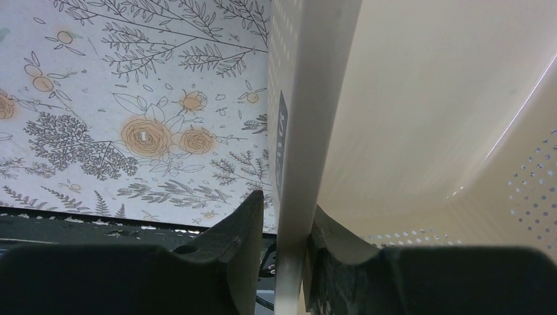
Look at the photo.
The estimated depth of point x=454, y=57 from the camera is 23.2 centimeters.
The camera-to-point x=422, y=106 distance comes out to 25.9 centimeters.
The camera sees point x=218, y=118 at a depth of 24.0 centimeters.
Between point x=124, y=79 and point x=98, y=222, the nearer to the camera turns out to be point x=124, y=79.
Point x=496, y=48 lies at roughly 23.5 centimeters from the camera.
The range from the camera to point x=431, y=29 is 21.5 centimeters.
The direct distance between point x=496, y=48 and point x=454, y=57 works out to 3.8 centimeters.
